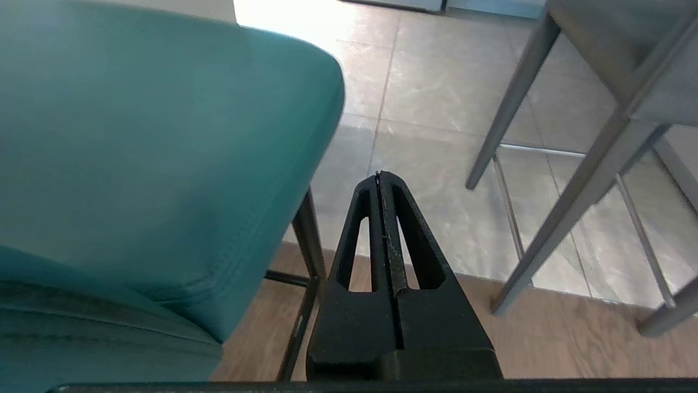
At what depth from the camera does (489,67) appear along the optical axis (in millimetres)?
1747

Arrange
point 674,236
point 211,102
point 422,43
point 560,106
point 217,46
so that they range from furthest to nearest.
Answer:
point 422,43 → point 560,106 → point 674,236 → point 217,46 → point 211,102

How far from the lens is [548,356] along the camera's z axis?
2.648ft

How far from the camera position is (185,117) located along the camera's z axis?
26.4 cm

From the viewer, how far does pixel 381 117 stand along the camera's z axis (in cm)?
140.0

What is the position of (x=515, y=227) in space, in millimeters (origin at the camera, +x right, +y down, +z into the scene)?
(412, 75, 881)

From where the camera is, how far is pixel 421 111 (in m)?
1.45

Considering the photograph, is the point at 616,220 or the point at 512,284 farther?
the point at 616,220

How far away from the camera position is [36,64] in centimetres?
29.9

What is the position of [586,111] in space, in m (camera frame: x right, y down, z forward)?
(1.038, -0.378, 1.538)

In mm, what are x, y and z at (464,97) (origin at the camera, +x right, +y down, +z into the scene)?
(504, -442, 1551)

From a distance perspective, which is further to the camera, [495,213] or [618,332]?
[495,213]

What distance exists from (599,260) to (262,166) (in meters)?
1.10

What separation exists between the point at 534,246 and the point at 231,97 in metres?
0.64

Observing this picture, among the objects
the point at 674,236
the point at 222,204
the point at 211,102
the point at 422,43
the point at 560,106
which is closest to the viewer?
the point at 222,204

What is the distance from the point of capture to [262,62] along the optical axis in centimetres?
32.6

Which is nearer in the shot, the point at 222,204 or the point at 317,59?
the point at 222,204

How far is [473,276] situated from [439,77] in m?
1.05

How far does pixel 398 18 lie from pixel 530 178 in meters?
1.37

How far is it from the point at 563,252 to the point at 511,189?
0.26m

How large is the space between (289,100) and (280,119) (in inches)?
1.07

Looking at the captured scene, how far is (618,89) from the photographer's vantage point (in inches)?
19.22

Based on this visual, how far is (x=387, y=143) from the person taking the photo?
50.96 inches
